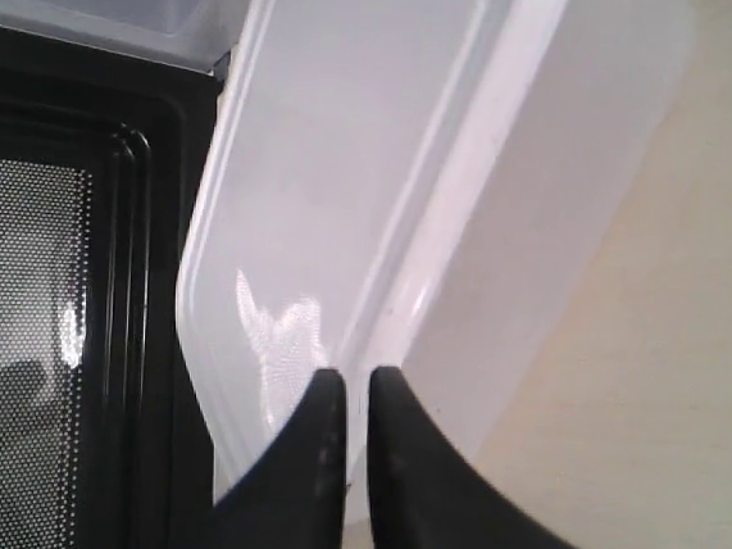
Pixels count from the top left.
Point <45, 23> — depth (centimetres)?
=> 31.5 centimetres
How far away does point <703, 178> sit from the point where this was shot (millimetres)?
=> 147 millimetres
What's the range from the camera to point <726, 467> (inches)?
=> 5.5 inches
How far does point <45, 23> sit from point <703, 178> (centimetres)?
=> 31.0 centimetres
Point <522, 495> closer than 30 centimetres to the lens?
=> yes
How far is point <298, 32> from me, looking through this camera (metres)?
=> 0.207 metres
